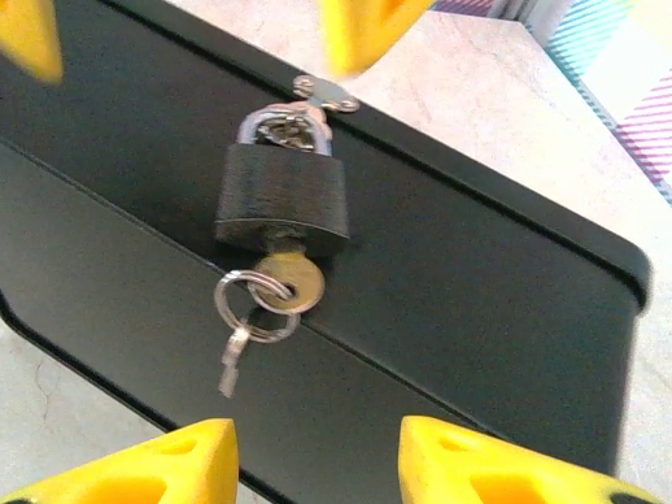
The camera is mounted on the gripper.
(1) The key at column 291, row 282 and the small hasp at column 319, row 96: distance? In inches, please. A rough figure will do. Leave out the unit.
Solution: 3
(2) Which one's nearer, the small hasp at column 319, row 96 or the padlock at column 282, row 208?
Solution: padlock
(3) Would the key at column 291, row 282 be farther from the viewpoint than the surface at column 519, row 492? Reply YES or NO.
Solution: YES.
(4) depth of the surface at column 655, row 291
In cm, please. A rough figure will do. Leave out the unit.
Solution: 43
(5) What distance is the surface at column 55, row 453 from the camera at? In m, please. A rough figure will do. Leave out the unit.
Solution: 0.24
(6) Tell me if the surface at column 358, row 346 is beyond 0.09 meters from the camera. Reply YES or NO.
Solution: YES.
